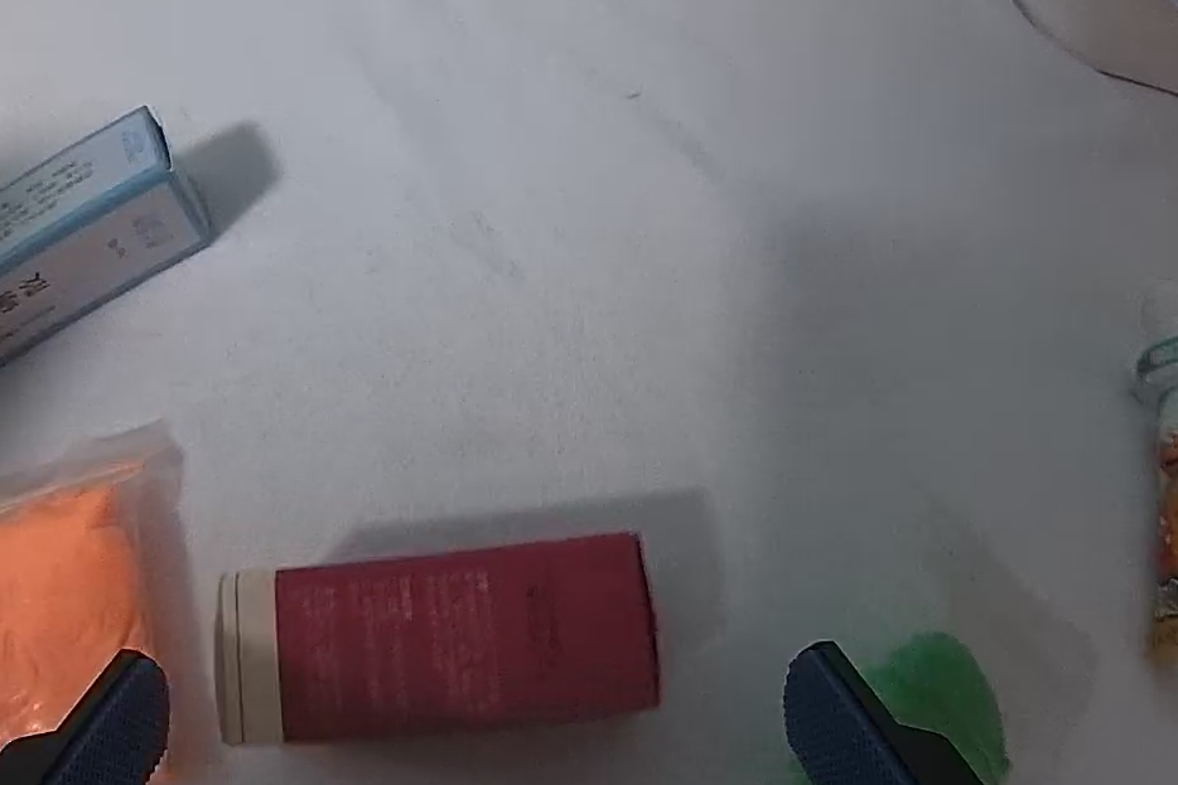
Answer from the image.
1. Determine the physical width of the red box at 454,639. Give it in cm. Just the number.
2.7
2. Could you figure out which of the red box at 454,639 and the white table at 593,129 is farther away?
white table
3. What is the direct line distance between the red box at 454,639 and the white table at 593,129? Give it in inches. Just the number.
5.1
